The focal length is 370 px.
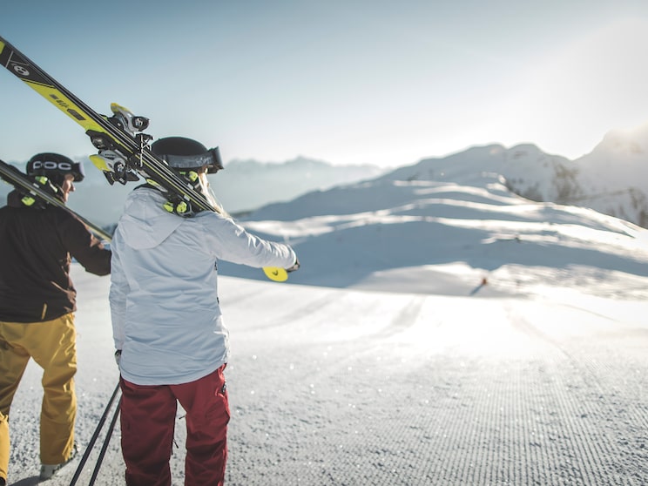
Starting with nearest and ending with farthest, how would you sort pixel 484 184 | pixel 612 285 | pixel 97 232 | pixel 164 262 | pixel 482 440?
pixel 164 262
pixel 482 440
pixel 97 232
pixel 612 285
pixel 484 184

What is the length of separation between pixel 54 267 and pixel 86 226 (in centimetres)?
36

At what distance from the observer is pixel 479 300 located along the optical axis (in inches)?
391

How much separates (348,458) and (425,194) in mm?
42580

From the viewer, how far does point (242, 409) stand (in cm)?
334

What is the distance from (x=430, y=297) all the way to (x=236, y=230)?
28.6 feet

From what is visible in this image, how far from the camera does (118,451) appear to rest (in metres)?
2.87

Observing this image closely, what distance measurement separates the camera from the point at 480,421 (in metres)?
2.78

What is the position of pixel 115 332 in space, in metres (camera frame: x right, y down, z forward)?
(-1.19, 0.52, 2.32)

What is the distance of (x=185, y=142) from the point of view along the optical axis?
2272 millimetres

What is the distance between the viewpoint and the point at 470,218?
33468mm

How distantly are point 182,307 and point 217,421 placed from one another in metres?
0.64

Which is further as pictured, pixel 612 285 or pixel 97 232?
pixel 612 285

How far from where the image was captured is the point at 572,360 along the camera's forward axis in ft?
12.4

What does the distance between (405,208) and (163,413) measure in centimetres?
3630

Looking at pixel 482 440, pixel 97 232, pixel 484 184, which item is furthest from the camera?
pixel 484 184

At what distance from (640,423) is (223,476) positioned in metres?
2.74

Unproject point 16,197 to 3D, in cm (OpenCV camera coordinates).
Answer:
(-206, -31, 277)

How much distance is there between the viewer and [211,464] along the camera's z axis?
6.78ft

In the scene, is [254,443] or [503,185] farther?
[503,185]

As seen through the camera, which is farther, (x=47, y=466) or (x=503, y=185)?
(x=503, y=185)

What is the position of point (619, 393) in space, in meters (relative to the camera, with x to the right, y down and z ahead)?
(2.43, 1.23, 2.83)

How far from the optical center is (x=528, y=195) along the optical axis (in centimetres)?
6833
